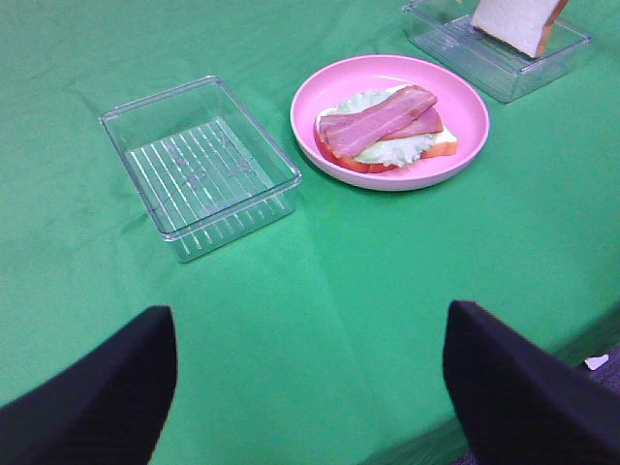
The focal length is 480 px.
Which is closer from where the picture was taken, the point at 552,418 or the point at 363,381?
the point at 552,418

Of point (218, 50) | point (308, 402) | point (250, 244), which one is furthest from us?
point (218, 50)

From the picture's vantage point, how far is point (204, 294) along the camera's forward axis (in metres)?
0.411

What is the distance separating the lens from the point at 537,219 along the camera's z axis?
1.504ft

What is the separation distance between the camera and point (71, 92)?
1.978ft

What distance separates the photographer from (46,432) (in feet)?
0.219

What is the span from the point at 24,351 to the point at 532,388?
0.406 meters

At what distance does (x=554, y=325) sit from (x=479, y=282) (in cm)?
6.5

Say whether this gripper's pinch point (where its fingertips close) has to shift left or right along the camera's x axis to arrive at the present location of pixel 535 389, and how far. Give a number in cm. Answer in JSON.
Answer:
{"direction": "right", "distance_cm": 3.7}

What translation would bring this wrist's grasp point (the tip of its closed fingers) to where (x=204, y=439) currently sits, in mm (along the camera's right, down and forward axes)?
(-72, 127, 215)

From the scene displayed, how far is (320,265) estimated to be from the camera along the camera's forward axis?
1.403 feet

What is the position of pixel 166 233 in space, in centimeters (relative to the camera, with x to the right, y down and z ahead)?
(-11.6, 1.8, 39.3)

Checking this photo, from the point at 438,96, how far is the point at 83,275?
0.423 metres

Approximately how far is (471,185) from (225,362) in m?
0.295

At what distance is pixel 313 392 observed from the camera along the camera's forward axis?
35.5 cm

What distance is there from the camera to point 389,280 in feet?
1.368

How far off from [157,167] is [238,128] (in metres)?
0.097

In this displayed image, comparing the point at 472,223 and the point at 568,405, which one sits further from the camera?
the point at 472,223

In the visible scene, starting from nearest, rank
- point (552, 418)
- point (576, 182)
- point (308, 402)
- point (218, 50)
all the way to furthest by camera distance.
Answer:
point (552, 418) → point (308, 402) → point (576, 182) → point (218, 50)

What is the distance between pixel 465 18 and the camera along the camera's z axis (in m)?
0.701

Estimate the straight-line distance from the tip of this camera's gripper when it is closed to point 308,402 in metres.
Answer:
0.254

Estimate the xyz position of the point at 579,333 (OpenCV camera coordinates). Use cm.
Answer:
(21.8, 9.8, 38.8)

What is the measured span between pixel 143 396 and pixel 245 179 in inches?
15.91

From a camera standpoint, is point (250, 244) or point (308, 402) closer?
point (308, 402)

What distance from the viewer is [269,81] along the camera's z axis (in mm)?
611

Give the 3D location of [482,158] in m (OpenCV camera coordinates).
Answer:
(0.187, -0.057, 0.513)

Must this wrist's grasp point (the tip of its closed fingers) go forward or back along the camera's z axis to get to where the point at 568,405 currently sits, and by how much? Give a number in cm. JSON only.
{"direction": "back", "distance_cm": 4.7}
